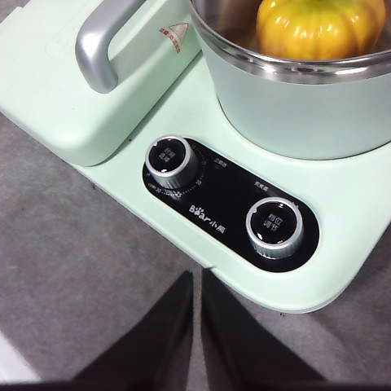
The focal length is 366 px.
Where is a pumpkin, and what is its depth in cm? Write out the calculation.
Location: (320, 24)
Opposite edges: (256, 29), (382, 29)
Apparent span = 382 - 256 = 126 px
Real span ≈ 8.0 cm
Depth = focal length · real span / apparent span = 366 · 8.0 / 126 = 23.2 cm
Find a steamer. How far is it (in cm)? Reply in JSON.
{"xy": [336, 113], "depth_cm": 19.7}
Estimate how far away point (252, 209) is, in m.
0.22
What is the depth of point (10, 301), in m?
0.32
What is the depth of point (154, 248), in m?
0.31
